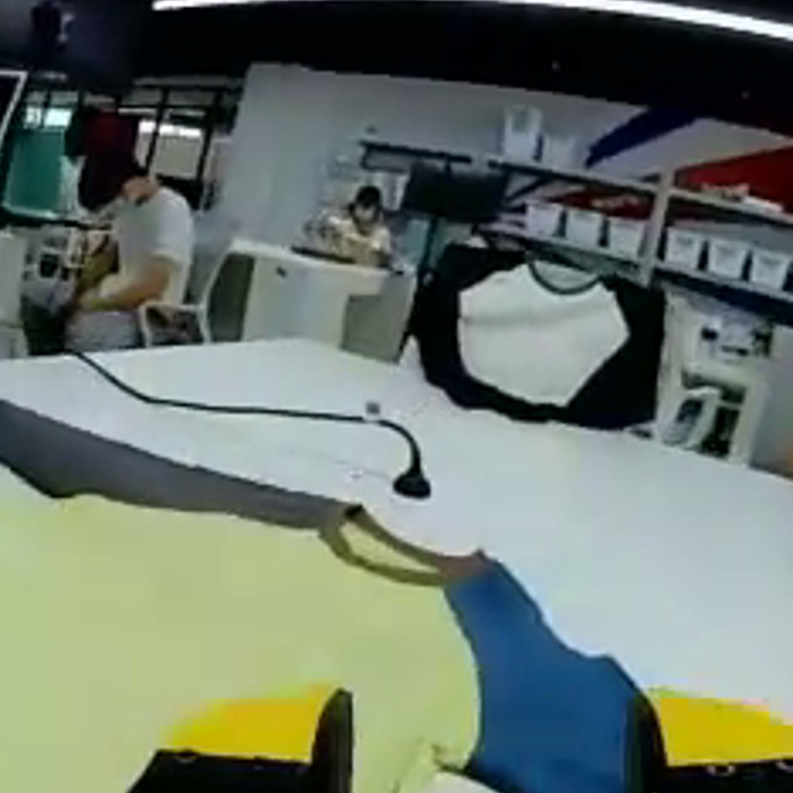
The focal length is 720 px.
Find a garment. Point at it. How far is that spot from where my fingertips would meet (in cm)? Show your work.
Where the fingertips would meet: at (549, 662), depth ≈ 12.8 cm
Garment: at (523, 347), depth ≈ 129.3 cm
Forward = object depth − fingertip depth = 129.3 − 12.8 = 116.5 cm
Right of the fingertips ≈ 4.9 cm
Down from the fingertips ≈ -9.8 cm
Distance = √(forward² + right² + down²) = √(116.5² + 4.9² + (-9.8)²) = 117.0 cm
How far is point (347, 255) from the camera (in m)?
4.595
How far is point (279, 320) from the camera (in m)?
3.711
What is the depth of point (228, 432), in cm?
71.3
